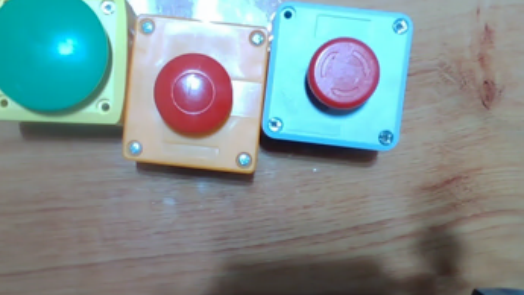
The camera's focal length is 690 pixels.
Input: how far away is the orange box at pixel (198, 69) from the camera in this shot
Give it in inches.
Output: approx. 13.5 in
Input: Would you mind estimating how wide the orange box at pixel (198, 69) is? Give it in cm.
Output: approx. 7.1 cm
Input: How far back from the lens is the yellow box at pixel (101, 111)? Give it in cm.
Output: approx. 36.3 cm
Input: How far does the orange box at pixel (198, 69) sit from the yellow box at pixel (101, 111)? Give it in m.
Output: approx. 0.059 m
